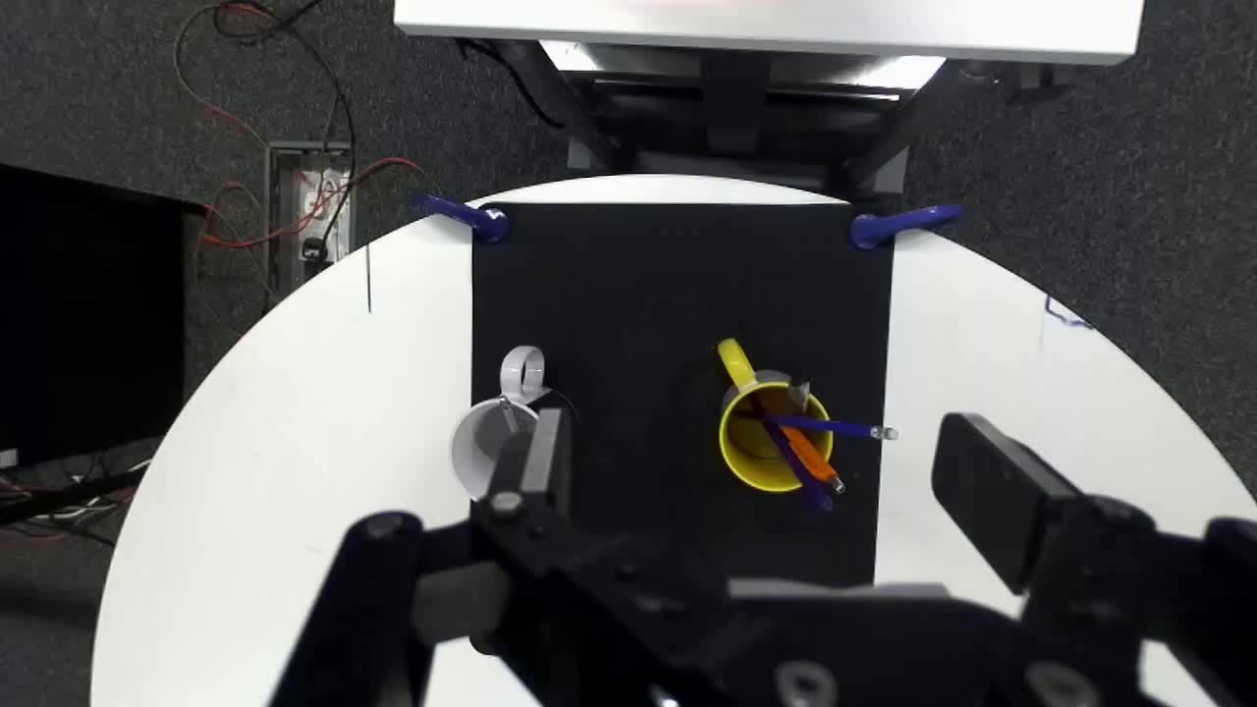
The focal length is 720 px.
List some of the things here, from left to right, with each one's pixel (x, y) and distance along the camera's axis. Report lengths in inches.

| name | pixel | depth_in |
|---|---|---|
| white mug | [479, 436] | 22.4 |
| blue clamp | [489, 225] | 24.1 |
| black mat | [628, 307] | 24.5 |
| yellow mug | [745, 447] | 22.5 |
| orange pen | [813, 462] | 19.2 |
| blue clamp | [866, 232] | 22.7 |

